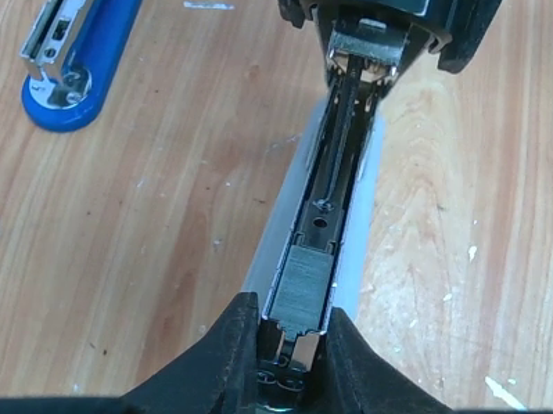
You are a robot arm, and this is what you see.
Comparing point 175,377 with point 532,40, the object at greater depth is point 532,40.
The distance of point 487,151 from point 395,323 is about 4 in.
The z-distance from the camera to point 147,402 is 3 in.
